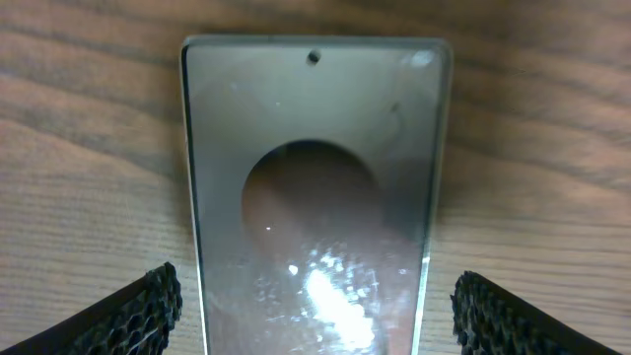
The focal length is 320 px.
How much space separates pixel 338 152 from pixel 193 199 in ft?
0.173

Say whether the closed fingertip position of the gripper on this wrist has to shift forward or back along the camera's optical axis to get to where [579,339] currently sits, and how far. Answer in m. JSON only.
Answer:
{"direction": "back", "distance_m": 0.035}

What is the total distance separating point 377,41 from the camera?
0.099 m

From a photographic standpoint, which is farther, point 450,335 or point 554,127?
point 450,335

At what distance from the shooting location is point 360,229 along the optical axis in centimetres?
11.2

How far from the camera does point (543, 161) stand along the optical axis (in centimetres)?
10.9

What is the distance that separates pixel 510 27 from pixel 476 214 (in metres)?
0.062

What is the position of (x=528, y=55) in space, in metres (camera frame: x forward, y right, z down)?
(0.100, 0.067, -0.039)

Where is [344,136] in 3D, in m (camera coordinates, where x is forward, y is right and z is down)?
(0.104, 0.009, -0.013)

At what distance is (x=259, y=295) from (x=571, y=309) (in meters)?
0.121

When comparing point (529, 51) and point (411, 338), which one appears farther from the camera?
point (411, 338)

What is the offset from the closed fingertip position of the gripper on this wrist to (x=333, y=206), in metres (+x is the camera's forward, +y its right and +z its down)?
(0.014, 0.006, -0.024)

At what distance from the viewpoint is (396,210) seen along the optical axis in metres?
0.111

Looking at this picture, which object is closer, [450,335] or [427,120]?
[427,120]

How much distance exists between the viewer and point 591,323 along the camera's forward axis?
0.126m

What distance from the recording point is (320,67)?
0.100 metres

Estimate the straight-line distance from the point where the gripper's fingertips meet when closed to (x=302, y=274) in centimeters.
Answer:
2.2

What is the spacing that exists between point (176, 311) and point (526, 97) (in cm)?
14.3

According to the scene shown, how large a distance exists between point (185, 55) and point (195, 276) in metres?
0.078

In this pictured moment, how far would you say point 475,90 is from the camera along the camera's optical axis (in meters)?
0.103

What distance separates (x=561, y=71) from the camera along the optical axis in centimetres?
10.1

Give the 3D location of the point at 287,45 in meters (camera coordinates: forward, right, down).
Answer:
(0.099, -0.009, -0.041)

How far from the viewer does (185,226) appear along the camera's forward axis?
114mm

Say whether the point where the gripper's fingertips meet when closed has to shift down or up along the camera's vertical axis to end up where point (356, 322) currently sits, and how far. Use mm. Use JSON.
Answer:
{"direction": "down", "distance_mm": 22}

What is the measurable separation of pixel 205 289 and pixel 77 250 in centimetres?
4.8
